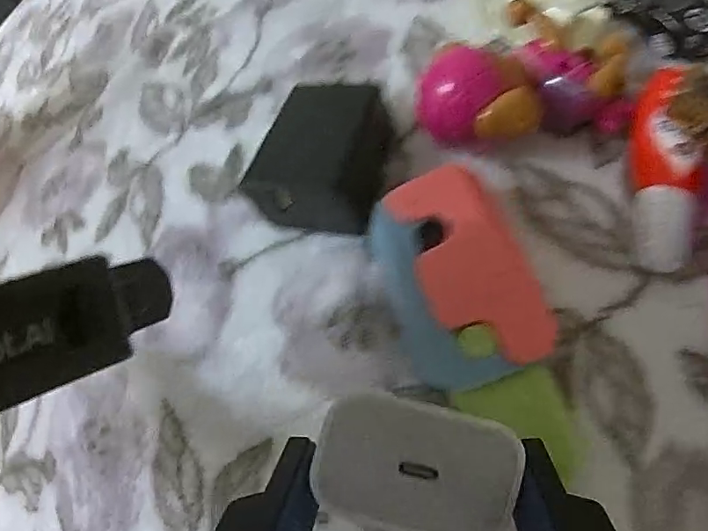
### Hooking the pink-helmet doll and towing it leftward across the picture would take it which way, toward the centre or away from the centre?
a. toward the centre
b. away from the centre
a

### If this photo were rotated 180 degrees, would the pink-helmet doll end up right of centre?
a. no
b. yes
a

